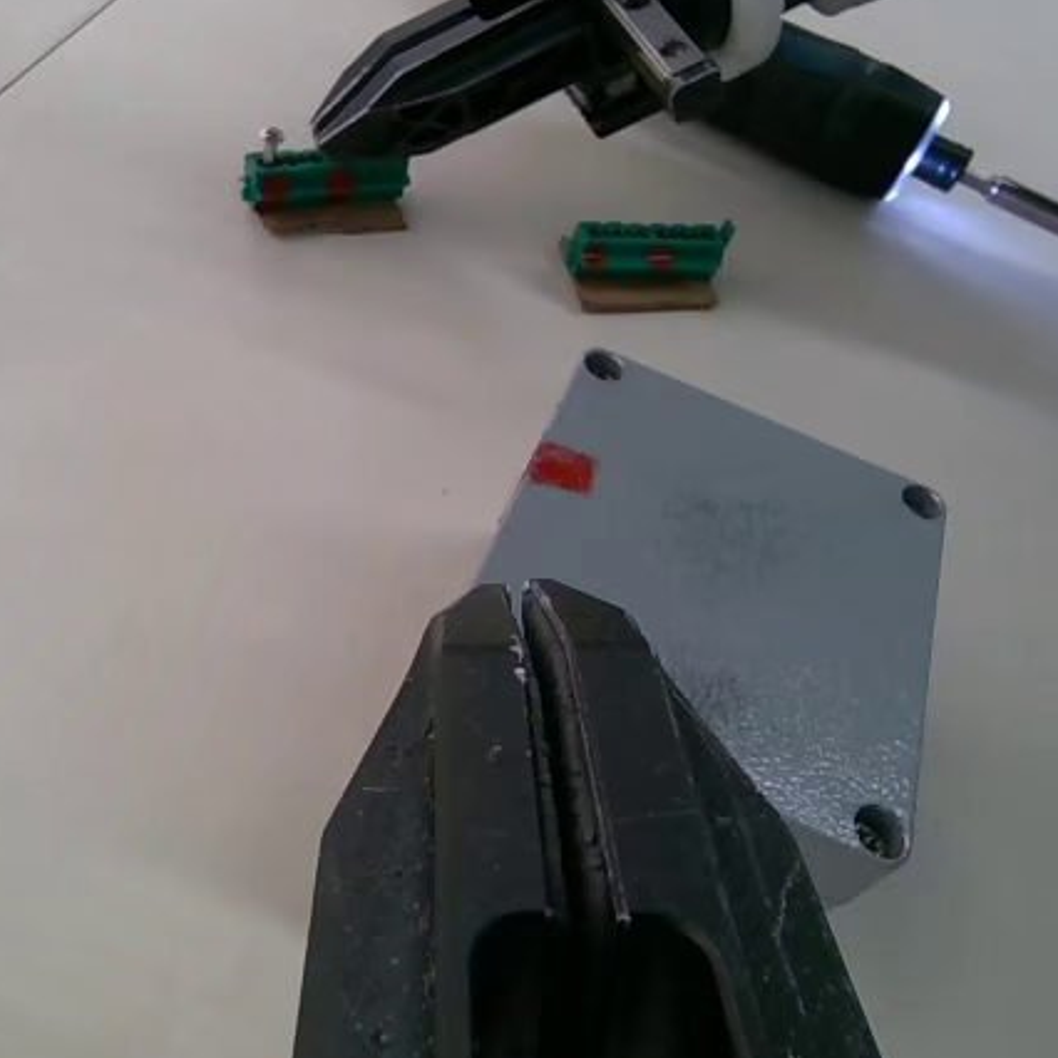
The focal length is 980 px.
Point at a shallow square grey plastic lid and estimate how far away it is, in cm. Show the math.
Pixel: (773, 562)
Edge pixels: (508, 515), (923, 716)
Apparent span = √((923 - 508)² + (716 - 515)²) = 461 px
Physical span ≈ 6.7 cm
Distance from the camera = focal length · physical span / apparent span = 980 · 6.7 / 461 = 14.2 cm
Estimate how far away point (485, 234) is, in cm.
25.9
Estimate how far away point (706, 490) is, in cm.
15.8
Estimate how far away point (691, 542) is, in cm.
15.1
